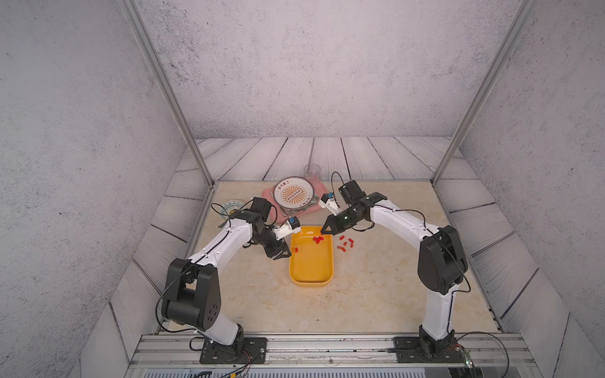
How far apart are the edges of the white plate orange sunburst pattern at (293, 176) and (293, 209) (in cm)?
17.8
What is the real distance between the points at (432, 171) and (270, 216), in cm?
85.8
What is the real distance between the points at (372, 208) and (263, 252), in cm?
37.6
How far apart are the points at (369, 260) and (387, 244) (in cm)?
12.3
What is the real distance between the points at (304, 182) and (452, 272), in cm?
78.9
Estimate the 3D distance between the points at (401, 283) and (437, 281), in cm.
41.4
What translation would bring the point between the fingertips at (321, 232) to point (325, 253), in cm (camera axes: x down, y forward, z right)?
9.5, 7.7, 2.2
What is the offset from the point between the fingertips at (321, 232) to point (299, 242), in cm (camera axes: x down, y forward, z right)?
5.9, 12.0, -8.7
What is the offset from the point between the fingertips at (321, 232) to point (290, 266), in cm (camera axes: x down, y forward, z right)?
12.3, -1.4, -11.6
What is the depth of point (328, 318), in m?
0.817
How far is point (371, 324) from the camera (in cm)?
80.2
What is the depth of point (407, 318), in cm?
81.5
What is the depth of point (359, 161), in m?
1.188
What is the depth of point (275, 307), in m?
0.841
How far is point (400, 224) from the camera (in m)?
0.587
